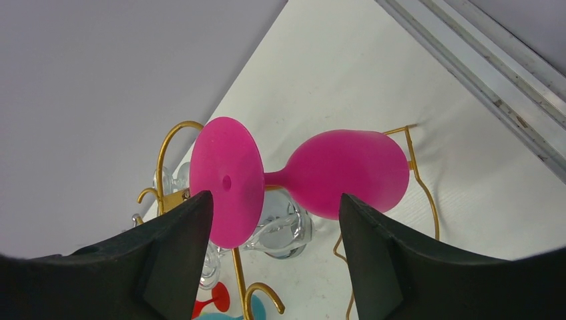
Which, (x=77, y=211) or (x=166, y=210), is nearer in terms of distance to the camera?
(x=166, y=210)

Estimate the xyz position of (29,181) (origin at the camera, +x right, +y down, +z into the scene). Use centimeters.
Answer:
(-55.1, 4.8, 62.5)

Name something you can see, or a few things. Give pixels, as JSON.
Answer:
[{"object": "pink glass", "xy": [350, 172]}]

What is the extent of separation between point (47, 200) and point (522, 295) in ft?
2.97

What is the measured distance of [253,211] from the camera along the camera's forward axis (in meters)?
0.15

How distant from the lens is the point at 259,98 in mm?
627

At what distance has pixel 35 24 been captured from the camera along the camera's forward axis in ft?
1.32

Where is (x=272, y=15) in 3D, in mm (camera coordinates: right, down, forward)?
(-17, -296, 589)

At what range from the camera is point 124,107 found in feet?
1.95

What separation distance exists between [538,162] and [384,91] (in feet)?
0.69

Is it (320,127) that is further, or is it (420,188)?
(320,127)

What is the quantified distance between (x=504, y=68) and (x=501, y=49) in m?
0.03

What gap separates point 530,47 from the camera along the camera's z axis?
35.5cm

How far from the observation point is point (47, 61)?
44.9cm

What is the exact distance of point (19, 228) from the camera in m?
0.73

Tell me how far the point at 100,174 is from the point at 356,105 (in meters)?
0.64

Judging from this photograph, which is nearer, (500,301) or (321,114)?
(500,301)

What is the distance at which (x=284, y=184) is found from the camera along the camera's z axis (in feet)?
0.66
